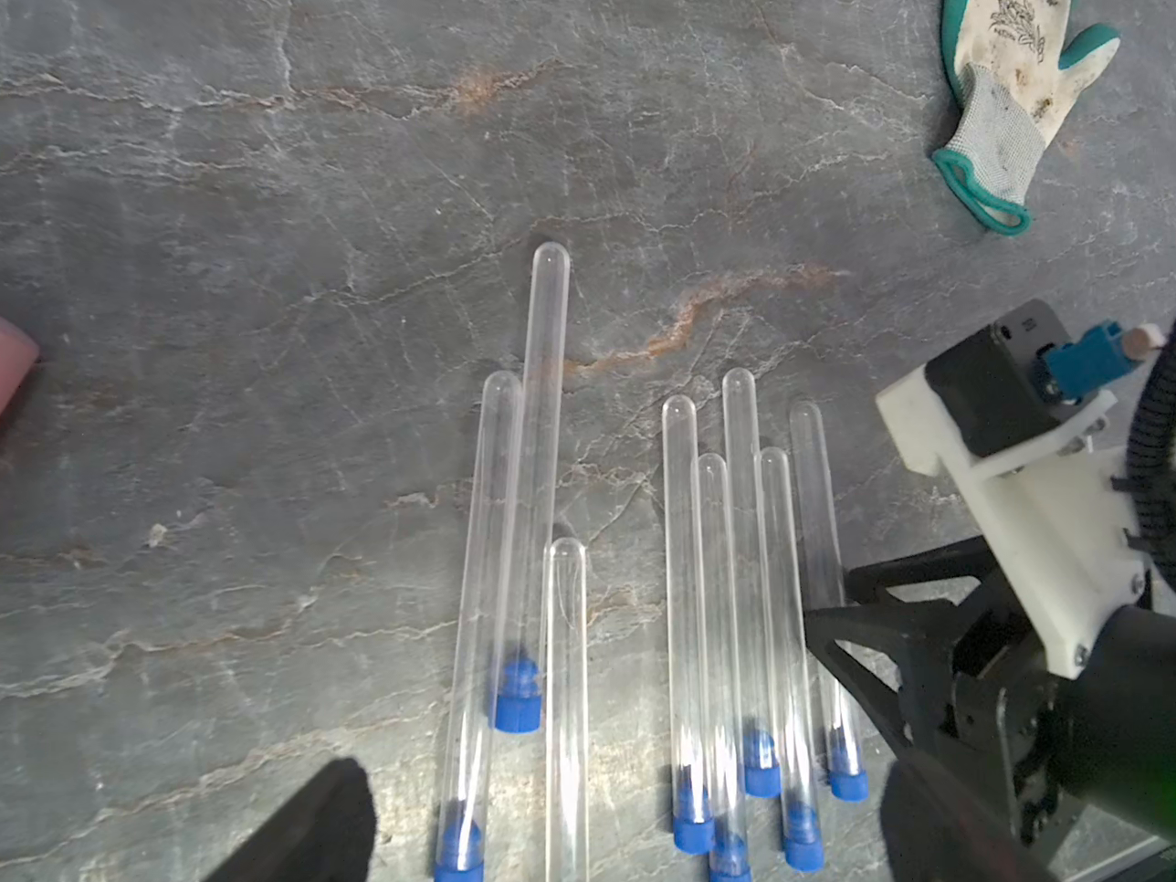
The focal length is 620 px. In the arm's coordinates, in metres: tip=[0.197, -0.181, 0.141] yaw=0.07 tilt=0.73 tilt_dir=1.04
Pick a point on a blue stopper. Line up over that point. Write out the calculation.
Blue stopper: at (519, 688)
Spot straight below the gripper: (446, 652)
Error right in the image: about 0.022 m
Error up in the image: about -0.012 m
Image right, in the arm's axes = (cos(yaw), sin(yaw)) = (cos(0.07), sin(0.07)) = (0.998, 0.070)
Image up, in the arm's axes = (-sin(yaw), cos(yaw)) = (-0.070, 0.998)
Move = error right * image right + error up * image up = 0.022 * (0.998, 0.070) + (-0.012) * (-0.070, 0.998) = (0.023, -0.010) m
Goal = tip + move = (0.197, -0.181) + (0.023, -0.010) = (0.220, -0.191) m
Distance to move = sqrt(0.023^2 + (-0.010)^2) = 0.025 m
Lined up to begin with (within 0.02 m)? 0.025 >= 0.02, so no
